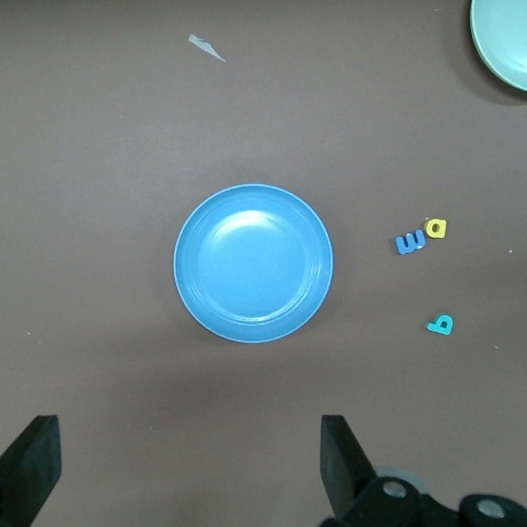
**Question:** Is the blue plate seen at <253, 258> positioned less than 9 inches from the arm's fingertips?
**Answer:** No

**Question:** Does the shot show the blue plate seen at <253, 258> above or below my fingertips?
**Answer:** Above

